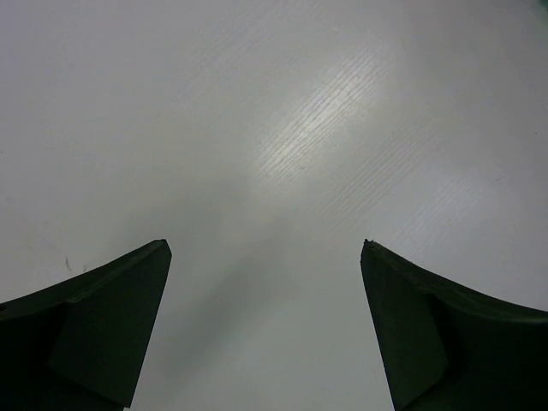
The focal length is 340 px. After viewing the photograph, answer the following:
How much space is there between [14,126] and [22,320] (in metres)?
0.320

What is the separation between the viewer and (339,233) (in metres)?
0.339

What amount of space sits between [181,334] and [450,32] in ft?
1.331

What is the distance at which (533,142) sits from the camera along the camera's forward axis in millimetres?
352

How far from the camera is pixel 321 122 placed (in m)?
0.329

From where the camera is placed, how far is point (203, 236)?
0.327 meters

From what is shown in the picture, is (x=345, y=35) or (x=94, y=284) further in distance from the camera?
(x=345, y=35)

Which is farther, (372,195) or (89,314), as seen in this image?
(372,195)

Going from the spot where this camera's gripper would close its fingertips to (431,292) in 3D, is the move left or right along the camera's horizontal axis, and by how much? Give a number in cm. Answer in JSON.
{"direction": "right", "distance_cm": 4.6}

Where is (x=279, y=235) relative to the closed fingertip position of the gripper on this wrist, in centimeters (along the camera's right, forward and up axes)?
(0.9, 18.5, -1.0)

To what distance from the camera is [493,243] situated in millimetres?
356

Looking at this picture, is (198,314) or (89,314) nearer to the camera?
(89,314)

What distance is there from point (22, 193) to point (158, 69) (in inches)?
6.75

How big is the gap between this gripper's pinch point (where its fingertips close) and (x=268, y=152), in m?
0.191

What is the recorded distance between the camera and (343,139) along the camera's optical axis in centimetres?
33.3

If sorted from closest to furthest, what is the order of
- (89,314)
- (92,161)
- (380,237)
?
(89,314) → (92,161) → (380,237)

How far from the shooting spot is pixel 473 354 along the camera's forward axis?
2.55 inches

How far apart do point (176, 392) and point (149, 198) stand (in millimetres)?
198

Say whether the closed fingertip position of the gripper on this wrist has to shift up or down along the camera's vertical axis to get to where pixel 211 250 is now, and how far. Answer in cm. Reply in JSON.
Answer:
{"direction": "down", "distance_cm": 2.5}

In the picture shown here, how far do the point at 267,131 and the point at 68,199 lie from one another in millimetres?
199

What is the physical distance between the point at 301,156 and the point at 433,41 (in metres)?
0.177

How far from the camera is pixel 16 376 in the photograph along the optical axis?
64 mm

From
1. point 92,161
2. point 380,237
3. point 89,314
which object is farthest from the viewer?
point 380,237

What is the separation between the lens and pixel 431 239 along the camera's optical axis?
0.349 m

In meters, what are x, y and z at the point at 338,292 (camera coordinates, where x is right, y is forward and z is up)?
(0.063, 0.344, -0.089)

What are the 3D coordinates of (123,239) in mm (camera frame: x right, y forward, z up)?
(-147, 320, -32)

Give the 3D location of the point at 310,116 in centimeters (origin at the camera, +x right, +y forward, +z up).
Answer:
(3.2, 32.8, 8.7)
